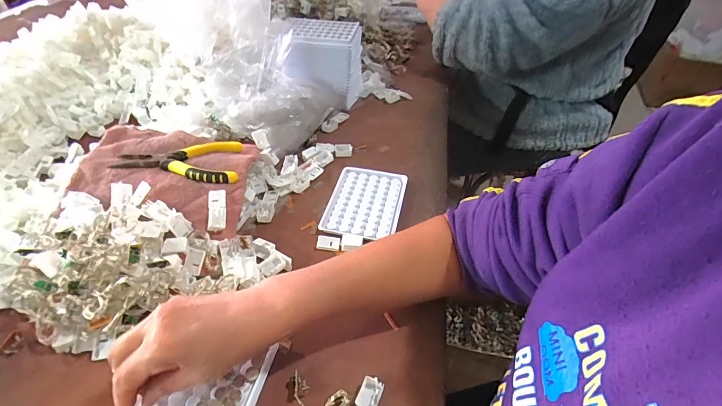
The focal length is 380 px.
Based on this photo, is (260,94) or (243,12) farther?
(243,12)

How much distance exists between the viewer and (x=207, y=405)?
313 millimetres

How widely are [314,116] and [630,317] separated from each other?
48.2 cm

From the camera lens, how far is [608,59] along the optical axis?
0.828m

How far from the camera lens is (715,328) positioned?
0.170 m

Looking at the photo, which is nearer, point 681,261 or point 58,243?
point 681,261

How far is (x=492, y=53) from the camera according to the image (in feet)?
2.497

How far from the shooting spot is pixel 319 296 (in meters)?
0.324

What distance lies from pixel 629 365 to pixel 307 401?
249mm

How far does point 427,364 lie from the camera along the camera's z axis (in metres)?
0.365

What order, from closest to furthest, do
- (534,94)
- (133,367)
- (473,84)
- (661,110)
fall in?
1. (661,110)
2. (133,367)
3. (534,94)
4. (473,84)

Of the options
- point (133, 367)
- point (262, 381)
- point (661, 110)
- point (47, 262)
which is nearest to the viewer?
point (661, 110)

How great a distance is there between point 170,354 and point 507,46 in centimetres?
75.9

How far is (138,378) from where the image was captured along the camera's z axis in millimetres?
272

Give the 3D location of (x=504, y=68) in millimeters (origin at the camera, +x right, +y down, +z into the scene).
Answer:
(295, -276, 786)

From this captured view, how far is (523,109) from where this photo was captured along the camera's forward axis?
88.8 cm

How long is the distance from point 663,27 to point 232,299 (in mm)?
1975

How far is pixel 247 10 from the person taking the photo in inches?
28.31

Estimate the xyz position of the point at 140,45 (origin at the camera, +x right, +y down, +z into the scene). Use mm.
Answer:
(-436, -311, 756)

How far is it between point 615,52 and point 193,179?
0.883 m

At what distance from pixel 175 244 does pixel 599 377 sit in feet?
1.309

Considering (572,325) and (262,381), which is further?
(262,381)

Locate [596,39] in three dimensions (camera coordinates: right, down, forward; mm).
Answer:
(468, -326, 761)
